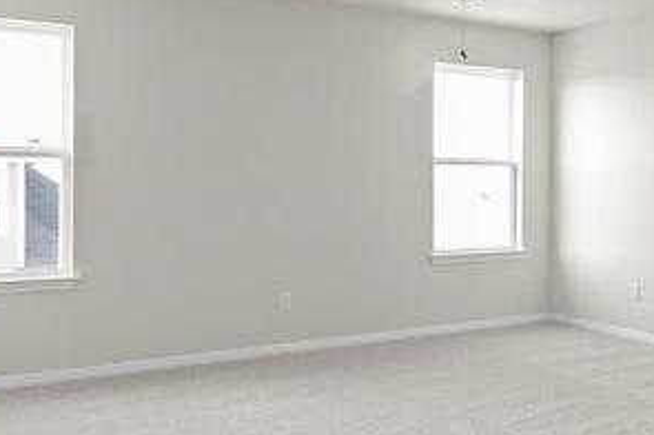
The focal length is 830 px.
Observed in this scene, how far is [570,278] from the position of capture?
686cm

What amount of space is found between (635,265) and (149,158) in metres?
3.61

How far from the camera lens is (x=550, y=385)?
4.91 metres

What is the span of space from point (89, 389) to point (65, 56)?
78.0 inches

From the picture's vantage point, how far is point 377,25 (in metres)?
6.15

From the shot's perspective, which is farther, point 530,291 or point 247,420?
point 530,291

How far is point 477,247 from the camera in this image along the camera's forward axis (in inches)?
269

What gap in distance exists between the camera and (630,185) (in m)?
6.21

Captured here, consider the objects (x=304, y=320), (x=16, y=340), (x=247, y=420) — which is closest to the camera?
(x=247, y=420)

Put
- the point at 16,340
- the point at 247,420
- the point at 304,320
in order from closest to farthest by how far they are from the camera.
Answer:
the point at 247,420 < the point at 16,340 < the point at 304,320

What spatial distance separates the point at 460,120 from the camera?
22.2ft

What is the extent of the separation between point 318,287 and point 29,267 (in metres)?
1.91

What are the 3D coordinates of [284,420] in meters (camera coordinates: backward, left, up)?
(-4.32, 0.20, -1.00)

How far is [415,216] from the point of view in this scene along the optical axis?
21.1 ft

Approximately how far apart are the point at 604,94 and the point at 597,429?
321cm

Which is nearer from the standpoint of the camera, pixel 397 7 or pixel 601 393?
pixel 601 393

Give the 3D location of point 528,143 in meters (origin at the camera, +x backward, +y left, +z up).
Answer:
(-6.93, -1.71, 0.63)

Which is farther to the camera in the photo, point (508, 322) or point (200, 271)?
point (508, 322)

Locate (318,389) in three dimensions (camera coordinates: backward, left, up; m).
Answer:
(-4.91, 0.04, -0.97)

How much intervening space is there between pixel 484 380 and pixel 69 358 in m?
2.48

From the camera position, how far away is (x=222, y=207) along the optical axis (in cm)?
565

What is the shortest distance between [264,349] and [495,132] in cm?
267

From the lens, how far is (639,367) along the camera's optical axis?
5314 mm
